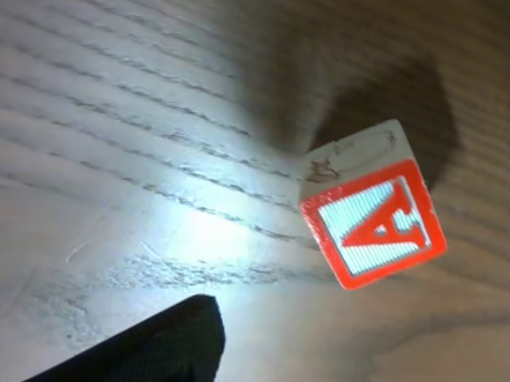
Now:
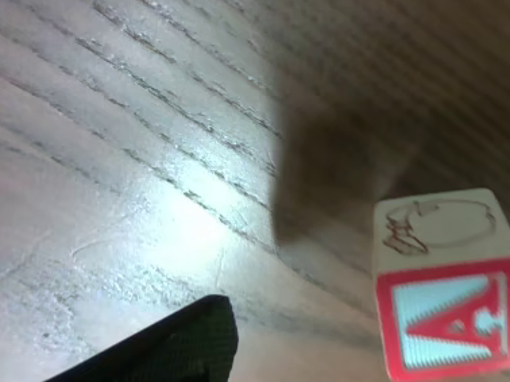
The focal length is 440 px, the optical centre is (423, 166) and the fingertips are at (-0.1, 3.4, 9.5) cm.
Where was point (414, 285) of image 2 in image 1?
[334, 204]
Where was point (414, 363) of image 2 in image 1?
[359, 270]
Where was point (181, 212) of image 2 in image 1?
[146, 204]
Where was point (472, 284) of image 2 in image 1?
[382, 192]
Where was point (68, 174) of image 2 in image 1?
[43, 194]
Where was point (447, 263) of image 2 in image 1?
[353, 180]
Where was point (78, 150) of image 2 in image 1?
[45, 172]
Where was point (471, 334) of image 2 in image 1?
[395, 234]
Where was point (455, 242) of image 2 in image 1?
[361, 163]
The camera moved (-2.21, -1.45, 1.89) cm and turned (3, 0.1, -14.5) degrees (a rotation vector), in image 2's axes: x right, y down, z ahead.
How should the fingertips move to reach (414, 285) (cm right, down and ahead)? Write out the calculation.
Match in image 1: (334, 204)
Lens distortion: small
Without the rotation = (334, 204) rotated by (-3, -0.1, 14.5) degrees = (323, 203)
Disparity in x = 323 − 414 = -91 px
Pixels from centre = 323 − 423 = -100 px
Depth = (focal length × move right − pixels from centre × move ahead) / disparity = (440 × (-2.21) − (-100) × 1.89) / (-91) = (-972.4 − (-189)) / (-91) = -783.4 / (-91) = 8.6 cm
Right of the camera = (x − centre x) × depth / focal length = (414 − 423) × 8.6 / 440 = -0.2 cm
Down from the camera = (y − centre y) × depth / focal length = (285 − 166) × 8.6 / 440 = 2.3 cm
Offset = (right, down, depth) − fingertips = (-0.2, 2.3, 8.6) − (-0.1, 3.4, 9.5) = (-0.1, -1.1, -0.9) cm
Between the fingers? maybe
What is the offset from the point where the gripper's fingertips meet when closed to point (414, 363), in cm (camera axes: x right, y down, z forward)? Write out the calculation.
Match in image 1: (359, 270)
Lens distortion: small
Without the rotation = (359, 270) rotated by (-3, -0.1, 14.5) degrees = (330, 275)
Disparity in y = 275 − 363 = -88 px
Pixels from centre = 275 − 166 = 109 px
Depth = (focal length × move down − pixels from centre × move ahead) / disparity = (440 × (-1.45) − 109 × 1.89) / (-88) = (-638 − 206.01) / (-88) = -844.01 / (-88) = 9.6 cm
Right of the camera = (x − centre x) × depth / focal length = (414 − 423) × 9.6 / 440 = -0.2 cm
Down from the camera = (y − centre y) × depth / focal length = (363 − 166) × 9.6 / 440 = 4.3 cm
Offset = (right, down, depth) − fingertips = (-0.2, 4.3, 9.6) − (-0.1, 3.4, 9.5) = (-0.1, 0.9, 0.1) cm
Between the fingers? yes
